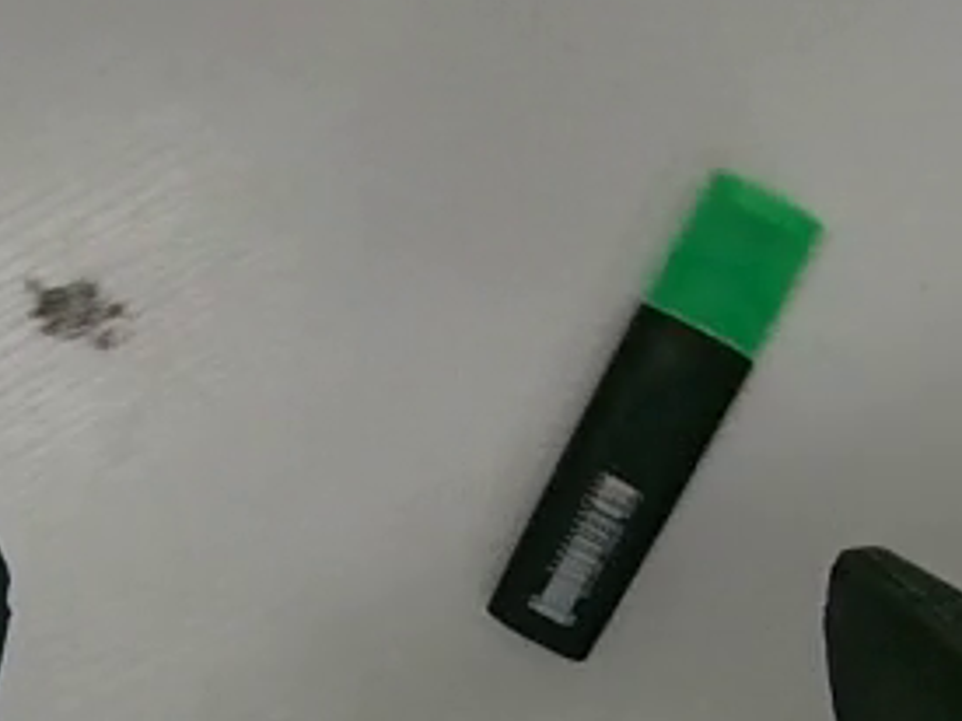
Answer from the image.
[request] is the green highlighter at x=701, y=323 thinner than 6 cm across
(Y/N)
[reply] Y
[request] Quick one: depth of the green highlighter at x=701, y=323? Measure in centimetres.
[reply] 28.4 cm
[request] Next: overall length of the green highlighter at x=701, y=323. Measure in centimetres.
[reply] 10.7 cm
